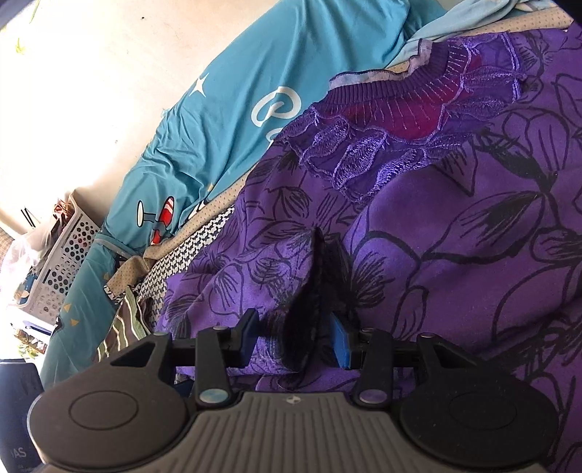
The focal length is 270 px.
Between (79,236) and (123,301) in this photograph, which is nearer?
(123,301)

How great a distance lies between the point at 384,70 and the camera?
206 millimetres

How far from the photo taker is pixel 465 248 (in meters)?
0.110

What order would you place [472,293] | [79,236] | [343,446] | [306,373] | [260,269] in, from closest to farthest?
[343,446]
[472,293]
[306,373]
[260,269]
[79,236]

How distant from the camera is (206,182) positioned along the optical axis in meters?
0.433

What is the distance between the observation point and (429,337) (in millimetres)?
82

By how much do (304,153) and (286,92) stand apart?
120 millimetres

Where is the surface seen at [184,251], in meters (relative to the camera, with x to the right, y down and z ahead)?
(-0.189, 0.000, 0.452)

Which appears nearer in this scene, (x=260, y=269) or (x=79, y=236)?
(x=260, y=269)

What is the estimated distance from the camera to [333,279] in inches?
6.66

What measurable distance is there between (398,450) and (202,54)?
51.0 cm

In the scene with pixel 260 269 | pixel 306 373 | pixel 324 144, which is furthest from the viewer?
pixel 324 144

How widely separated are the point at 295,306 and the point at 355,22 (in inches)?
12.06

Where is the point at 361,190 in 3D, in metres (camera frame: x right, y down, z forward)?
(0.053, -0.047, 0.200)

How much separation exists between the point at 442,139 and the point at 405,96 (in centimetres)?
6.9

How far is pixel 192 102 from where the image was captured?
0.347 metres

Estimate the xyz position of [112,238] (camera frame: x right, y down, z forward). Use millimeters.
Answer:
(-475, -36, 608)

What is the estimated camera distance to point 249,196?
0.271 metres

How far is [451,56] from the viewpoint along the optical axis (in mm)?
168

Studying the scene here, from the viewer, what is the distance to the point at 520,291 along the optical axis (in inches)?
3.30

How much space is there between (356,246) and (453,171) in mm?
77

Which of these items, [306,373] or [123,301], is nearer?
[306,373]

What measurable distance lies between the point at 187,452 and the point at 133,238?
26.90 inches
